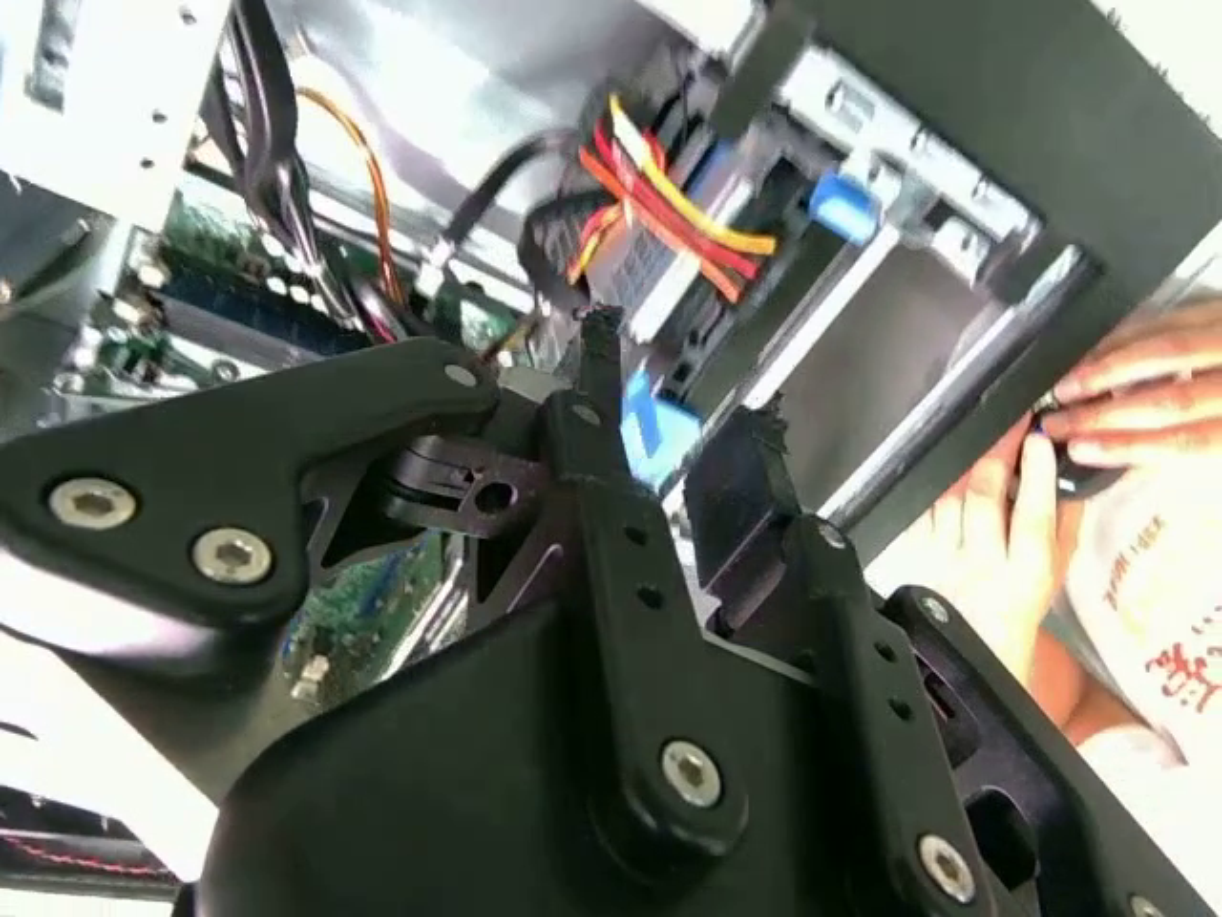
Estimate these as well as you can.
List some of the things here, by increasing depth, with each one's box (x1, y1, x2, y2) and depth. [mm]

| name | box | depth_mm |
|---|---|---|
| black cable | [517, 189, 611, 317] | 184 |
| orange wire | [579, 147, 741, 304] | 193 |
| black cable | [229, 0, 365, 325] | 224 |
| orange wire | [567, 204, 624, 285] | 265 |
| black cable | [433, 128, 579, 267] | 271 |
| orange wire | [296, 88, 407, 306] | 287 |
| green circuit board | [160, 187, 519, 352] | 301 |
| green circuit board | [283, 533, 447, 709] | 436 |

